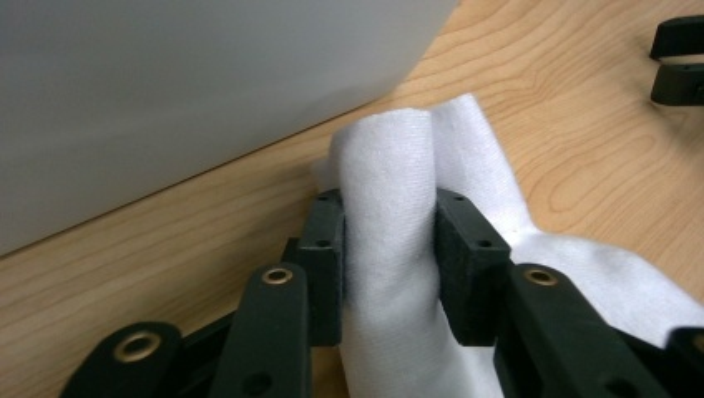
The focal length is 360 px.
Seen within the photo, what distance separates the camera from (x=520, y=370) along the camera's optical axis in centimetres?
6.3

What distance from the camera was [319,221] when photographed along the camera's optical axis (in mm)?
83

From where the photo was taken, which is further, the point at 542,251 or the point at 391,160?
the point at 542,251

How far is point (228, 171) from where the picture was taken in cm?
11.9

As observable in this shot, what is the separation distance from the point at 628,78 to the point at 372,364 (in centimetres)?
24.4

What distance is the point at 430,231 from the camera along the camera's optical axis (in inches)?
3.59

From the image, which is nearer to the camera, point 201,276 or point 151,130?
point 151,130

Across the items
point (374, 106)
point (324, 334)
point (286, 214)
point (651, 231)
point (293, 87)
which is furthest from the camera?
point (651, 231)

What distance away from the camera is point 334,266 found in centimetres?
7.3

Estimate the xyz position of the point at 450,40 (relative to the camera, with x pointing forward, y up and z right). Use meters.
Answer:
(0.183, 0.083, 0.050)

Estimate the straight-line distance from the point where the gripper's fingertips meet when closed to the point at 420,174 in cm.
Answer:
2.7

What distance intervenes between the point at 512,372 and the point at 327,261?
0.131 feet

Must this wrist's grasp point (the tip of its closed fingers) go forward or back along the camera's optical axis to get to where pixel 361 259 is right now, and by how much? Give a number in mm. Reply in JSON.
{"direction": "back", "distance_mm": 27}

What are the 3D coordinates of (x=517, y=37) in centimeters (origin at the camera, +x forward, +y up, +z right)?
(20.2, 9.3, 9.3)

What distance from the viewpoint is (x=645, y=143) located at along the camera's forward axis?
19.7 cm

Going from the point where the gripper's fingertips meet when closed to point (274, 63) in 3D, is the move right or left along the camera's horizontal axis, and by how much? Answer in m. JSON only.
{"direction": "left", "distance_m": 0.027}

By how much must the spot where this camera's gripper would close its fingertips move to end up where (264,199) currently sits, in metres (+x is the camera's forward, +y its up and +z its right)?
(0.007, 0.006, -0.039)

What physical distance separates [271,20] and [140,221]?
0.235 feet

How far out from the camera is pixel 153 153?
8.6cm

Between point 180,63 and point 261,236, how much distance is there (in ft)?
0.198

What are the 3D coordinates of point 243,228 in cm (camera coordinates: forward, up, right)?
(11.3, -0.8, -3.5)

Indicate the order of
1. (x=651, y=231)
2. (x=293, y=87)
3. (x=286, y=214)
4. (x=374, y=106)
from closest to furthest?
(x=293, y=87) < (x=286, y=214) < (x=374, y=106) < (x=651, y=231)

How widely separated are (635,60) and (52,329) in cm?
32.1

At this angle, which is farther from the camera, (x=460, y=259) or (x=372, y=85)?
(x=372, y=85)

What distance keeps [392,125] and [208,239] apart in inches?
2.56

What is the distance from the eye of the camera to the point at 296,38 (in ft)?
0.260

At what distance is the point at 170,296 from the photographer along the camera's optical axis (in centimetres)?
9.9
